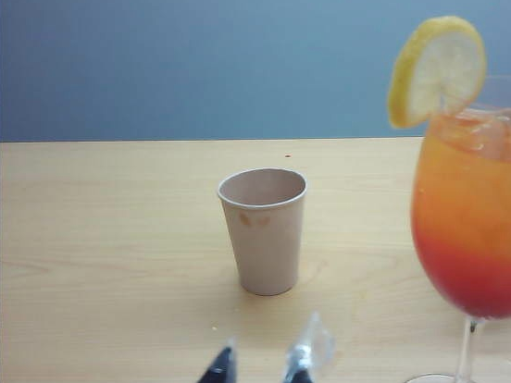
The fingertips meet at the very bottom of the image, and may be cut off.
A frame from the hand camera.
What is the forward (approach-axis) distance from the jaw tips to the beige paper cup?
Approximately 20.6 cm

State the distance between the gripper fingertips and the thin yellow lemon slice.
Approximately 13.1 cm

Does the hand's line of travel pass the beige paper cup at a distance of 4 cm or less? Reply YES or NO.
NO

